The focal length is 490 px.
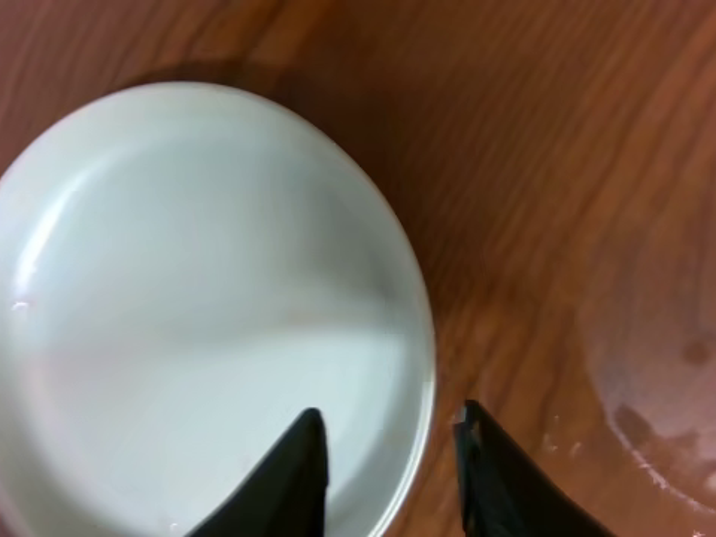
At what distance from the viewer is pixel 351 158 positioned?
0.180m

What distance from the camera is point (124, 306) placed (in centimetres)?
20.2

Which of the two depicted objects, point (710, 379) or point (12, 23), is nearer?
point (710, 379)

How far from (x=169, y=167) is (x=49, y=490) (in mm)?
137

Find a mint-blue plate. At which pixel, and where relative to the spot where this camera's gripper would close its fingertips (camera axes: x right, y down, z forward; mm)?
(176, 300), offset (-76, -22, 101)

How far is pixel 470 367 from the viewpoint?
0.542 feet

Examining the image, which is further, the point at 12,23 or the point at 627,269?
the point at 12,23

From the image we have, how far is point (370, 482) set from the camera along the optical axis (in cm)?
16.6

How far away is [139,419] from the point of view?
20.0cm

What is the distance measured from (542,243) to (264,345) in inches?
4.20

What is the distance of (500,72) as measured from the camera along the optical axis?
165mm

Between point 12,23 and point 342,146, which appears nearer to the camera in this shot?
point 342,146

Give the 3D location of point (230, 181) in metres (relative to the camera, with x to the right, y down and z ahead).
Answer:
(-0.048, -0.033, 0.186)

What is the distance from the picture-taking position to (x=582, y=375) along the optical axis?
154 mm

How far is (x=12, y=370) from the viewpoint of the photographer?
203 mm

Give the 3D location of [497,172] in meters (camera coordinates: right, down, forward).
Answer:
(0.048, -0.033, 0.164)

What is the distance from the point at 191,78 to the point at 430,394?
15.8 cm

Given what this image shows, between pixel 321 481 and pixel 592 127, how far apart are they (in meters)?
0.137
